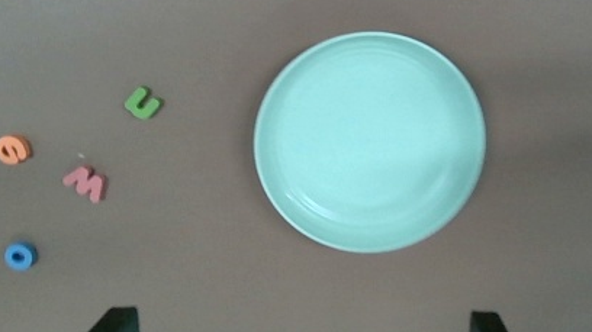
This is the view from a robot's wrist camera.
The real width of the blue plate at (369, 125) is roughly 20 centimetres.
